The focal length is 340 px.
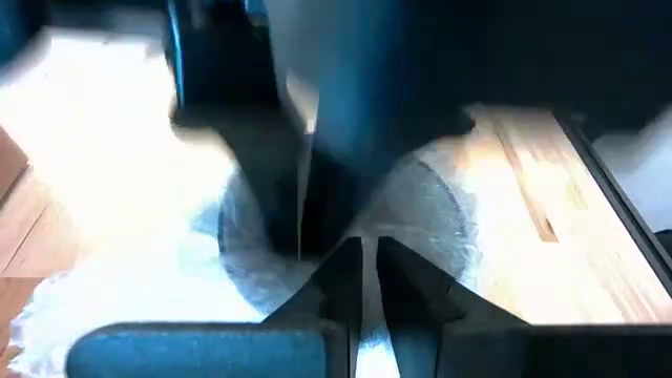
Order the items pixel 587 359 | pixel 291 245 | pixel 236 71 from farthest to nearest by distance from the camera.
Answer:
pixel 291 245 → pixel 236 71 → pixel 587 359

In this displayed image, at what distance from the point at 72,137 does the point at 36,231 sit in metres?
0.091

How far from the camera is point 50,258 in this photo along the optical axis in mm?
207

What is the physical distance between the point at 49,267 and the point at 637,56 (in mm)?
275

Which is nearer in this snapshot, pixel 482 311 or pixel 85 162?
pixel 482 311

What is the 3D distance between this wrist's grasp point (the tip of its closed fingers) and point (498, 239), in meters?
0.173

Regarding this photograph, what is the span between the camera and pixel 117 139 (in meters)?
0.275

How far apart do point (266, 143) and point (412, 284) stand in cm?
5.5

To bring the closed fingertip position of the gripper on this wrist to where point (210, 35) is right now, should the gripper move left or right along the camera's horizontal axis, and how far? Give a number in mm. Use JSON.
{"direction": "left", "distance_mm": 45}

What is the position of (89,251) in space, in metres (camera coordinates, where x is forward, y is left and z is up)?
(0.213, 0.158, -0.037)

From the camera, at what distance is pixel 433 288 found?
0.070 meters

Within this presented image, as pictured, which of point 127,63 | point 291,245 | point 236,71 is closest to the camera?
point 236,71

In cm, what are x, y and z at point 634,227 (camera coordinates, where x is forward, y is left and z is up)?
(26.3, -23.1, -2.7)

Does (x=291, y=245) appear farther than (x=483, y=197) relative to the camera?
No

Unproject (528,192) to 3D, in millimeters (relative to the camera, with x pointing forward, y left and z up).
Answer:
(277, -155, 0)

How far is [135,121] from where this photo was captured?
0.951 feet

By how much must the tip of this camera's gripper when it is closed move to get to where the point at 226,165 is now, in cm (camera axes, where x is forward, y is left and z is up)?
(15.9, 9.9, 4.1)

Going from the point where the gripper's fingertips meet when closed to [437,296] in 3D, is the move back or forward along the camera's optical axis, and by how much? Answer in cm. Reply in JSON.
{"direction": "back", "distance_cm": 4.3}

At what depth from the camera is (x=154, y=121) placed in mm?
292

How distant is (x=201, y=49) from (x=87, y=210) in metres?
0.200

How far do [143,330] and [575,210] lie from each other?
315mm

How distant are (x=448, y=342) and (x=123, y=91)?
35.9 centimetres

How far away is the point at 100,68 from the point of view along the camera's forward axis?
0.333 metres

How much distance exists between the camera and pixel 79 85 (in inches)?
12.33

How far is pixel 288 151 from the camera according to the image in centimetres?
9.8

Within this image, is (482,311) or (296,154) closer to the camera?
(482,311)

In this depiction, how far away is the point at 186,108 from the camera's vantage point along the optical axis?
9.5cm
